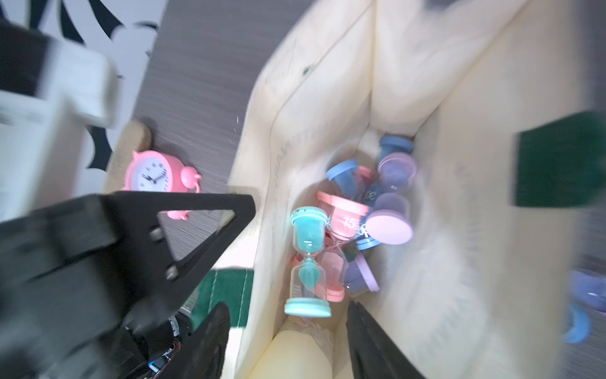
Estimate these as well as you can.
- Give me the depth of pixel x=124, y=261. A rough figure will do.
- 0.09 meters
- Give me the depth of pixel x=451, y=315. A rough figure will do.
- 0.15 meters
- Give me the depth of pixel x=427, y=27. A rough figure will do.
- 0.12 meters
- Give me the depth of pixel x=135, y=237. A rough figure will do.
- 0.10 meters
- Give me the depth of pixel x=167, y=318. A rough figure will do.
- 0.10 meters
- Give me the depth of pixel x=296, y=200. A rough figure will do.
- 0.23 meters
